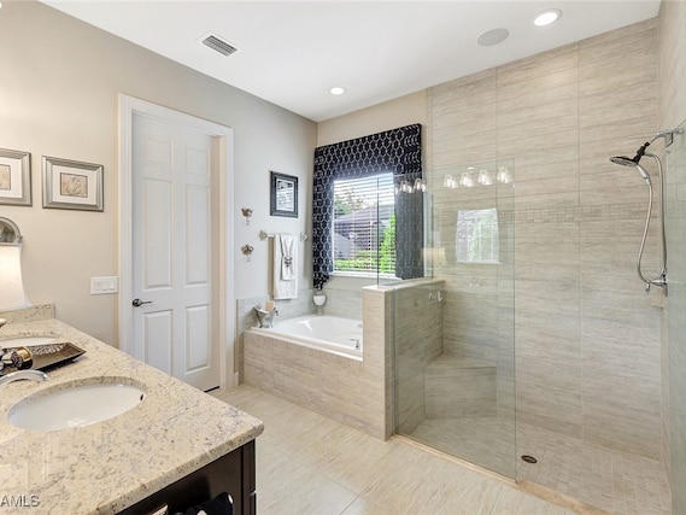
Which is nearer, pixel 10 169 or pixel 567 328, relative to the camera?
pixel 10 169

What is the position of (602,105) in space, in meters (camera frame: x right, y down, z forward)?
(1.76, -1.03, 2.32)

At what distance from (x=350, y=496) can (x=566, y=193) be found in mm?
2408

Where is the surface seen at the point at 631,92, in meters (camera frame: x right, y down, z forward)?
(1.88, -1.08, 2.23)

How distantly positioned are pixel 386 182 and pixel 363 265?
0.90 m

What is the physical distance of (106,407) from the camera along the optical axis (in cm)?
120

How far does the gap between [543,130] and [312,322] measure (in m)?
2.70

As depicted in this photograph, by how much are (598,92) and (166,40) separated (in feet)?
9.97

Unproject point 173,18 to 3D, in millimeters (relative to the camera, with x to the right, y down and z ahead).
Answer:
(-1106, -1553, 2211)

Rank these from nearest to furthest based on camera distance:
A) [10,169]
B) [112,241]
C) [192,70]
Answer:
[10,169]
[112,241]
[192,70]

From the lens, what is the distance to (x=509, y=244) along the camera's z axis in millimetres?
2434

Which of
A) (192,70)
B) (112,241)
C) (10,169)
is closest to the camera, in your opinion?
(10,169)

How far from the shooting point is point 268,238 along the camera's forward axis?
11.5ft

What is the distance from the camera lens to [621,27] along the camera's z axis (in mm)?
2256

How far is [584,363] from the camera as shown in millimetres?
2386

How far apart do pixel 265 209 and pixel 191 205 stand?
731 millimetres

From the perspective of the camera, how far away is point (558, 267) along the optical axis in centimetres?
248

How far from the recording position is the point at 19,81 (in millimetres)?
2019

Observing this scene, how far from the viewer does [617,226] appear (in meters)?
2.27

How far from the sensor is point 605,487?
1.92 metres

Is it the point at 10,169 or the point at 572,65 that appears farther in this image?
the point at 572,65

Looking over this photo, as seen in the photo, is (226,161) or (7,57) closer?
(7,57)

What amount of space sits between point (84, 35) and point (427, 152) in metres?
2.71
